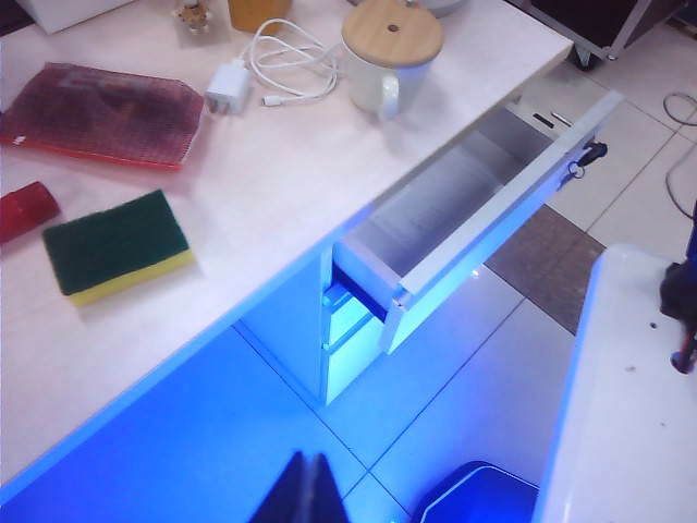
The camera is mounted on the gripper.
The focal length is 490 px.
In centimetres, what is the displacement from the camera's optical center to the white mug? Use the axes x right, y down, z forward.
(2.6, -16.8, 48.6)
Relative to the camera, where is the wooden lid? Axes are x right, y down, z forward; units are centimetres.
(3.6, -23.2, 50.2)
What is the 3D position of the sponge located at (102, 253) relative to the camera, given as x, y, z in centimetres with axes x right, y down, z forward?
(-20.9, -0.8, 40.7)
